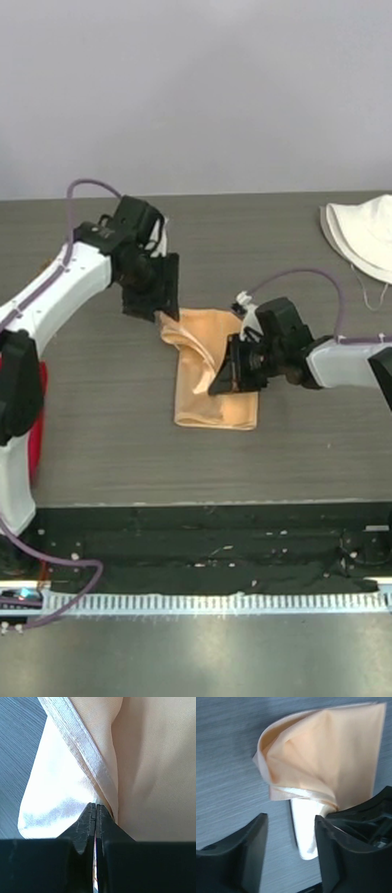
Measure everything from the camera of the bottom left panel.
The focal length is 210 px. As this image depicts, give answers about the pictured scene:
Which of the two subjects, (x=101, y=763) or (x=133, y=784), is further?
(x=133, y=784)

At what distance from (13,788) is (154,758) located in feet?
0.613

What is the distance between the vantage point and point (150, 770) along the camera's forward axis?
0.119 m

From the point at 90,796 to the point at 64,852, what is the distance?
10.8 centimetres

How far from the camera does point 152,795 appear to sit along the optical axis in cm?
12.3

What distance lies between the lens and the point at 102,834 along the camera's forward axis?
90mm

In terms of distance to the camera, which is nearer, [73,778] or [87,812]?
[87,812]

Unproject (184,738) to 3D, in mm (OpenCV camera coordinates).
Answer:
(42, -28, 102)

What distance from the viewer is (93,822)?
0.108m

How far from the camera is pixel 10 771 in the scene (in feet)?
0.791

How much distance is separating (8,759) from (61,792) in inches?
4.33

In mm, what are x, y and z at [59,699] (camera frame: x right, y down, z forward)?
(-18, -44, 94)

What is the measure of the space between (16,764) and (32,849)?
0.692 ft

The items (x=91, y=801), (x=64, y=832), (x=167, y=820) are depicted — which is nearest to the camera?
(x=64, y=832)

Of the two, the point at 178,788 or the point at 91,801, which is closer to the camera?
the point at 178,788

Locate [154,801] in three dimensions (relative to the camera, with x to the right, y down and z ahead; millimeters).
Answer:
(33, 3, 123)

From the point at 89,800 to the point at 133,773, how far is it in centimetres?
3.6

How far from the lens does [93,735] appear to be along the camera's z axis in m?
0.101

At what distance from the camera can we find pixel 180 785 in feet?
0.362

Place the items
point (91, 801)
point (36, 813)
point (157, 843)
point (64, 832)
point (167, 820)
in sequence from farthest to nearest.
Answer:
point (36, 813) → point (91, 801) → point (167, 820) → point (64, 832) → point (157, 843)

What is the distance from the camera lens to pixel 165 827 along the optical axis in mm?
122

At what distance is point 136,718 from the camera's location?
4.56 inches
